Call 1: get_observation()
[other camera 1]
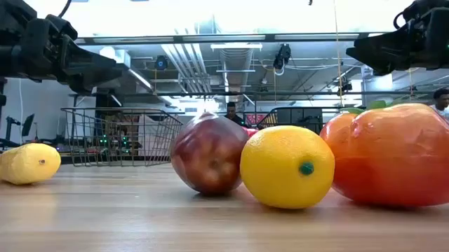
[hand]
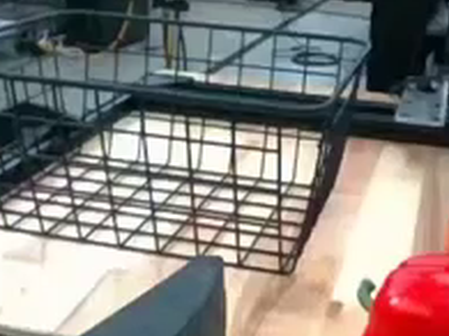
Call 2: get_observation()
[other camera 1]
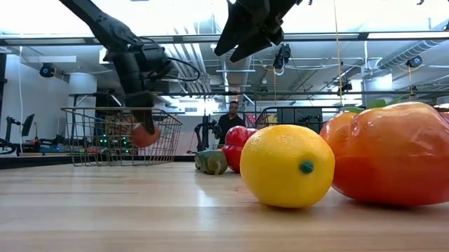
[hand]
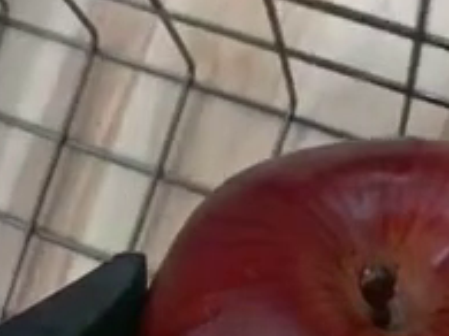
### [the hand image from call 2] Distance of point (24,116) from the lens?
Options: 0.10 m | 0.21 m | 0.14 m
0.21 m

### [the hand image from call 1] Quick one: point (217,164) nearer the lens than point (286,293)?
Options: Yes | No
No

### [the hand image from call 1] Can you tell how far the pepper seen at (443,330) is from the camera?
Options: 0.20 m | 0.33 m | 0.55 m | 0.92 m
0.33 m

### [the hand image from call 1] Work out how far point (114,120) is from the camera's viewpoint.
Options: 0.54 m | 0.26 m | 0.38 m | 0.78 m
0.78 m

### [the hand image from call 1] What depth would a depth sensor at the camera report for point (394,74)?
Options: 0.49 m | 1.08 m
1.08 m

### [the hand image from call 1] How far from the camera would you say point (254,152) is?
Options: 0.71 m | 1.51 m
0.71 m

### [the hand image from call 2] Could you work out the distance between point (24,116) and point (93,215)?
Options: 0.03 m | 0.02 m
0.03 m

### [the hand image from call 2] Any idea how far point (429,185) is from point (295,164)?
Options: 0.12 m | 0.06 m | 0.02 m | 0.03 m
0.02 m

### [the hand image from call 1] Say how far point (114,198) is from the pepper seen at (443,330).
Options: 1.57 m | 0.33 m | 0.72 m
0.33 m

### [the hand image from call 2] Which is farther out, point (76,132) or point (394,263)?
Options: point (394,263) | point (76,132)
point (76,132)

